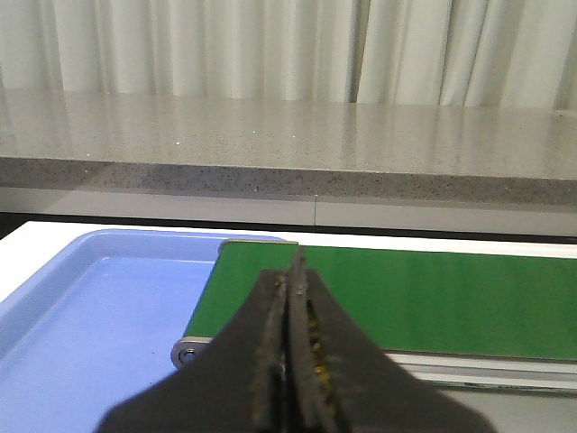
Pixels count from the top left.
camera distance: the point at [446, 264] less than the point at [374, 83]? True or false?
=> true
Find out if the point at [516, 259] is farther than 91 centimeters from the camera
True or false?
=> false
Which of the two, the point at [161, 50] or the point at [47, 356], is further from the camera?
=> the point at [161, 50]
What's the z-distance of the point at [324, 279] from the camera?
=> approximately 39 centimeters
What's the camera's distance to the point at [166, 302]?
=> approximately 46 centimeters
